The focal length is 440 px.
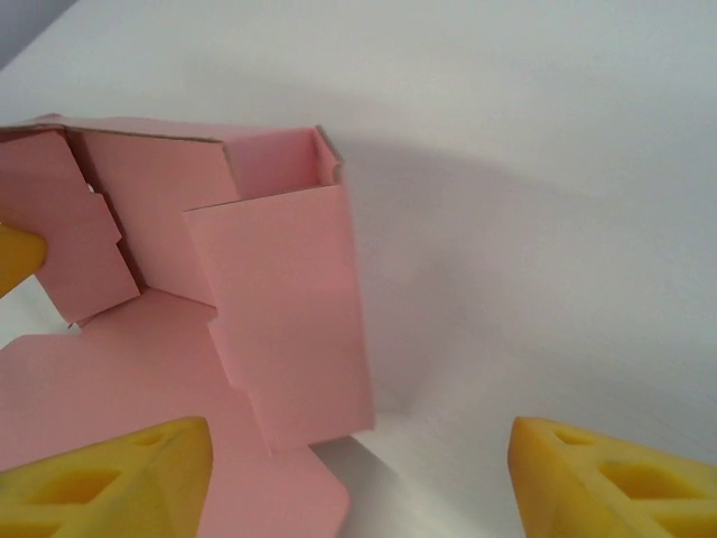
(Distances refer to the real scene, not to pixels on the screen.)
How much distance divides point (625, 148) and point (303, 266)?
0.16 metres

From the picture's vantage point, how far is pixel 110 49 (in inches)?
16.78

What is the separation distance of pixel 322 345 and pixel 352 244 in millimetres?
33

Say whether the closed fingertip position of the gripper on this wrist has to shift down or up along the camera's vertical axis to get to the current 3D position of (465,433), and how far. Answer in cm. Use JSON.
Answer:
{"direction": "down", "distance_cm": 2.6}

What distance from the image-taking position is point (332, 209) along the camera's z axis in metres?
0.11

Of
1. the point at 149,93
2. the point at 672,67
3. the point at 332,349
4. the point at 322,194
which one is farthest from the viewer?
the point at 149,93

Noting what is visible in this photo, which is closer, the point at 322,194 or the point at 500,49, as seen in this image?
the point at 322,194

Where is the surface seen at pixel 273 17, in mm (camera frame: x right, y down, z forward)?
(-70, -203, 350)

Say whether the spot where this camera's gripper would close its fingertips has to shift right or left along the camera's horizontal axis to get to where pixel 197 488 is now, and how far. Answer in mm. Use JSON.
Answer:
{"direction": "left", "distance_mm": 33}

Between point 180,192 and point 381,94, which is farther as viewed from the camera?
point 381,94

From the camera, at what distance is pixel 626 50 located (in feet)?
0.72

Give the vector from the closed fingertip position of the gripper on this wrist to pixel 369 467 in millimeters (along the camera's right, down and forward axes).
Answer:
(2, 41, 74)

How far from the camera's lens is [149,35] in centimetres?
41.2

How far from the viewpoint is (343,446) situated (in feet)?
0.57

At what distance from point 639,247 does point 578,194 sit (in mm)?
34

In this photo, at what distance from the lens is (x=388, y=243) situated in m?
0.21

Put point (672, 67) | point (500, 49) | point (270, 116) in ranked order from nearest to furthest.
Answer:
point (672, 67) < point (500, 49) < point (270, 116)

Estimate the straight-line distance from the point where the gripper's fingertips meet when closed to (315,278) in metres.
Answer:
0.04

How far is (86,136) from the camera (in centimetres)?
18.6

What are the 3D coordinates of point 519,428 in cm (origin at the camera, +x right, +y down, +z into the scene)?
(3.3, 3.3, 9.0)

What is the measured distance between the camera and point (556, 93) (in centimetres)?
22.1

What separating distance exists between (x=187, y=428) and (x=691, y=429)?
0.15 meters

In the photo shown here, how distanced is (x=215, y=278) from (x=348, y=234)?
36 mm

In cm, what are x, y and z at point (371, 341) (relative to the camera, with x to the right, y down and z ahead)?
(0.5, 3.2, 19.2)

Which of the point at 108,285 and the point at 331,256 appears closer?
the point at 331,256

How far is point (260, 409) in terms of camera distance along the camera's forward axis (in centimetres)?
13.8

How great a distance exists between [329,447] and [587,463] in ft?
0.41
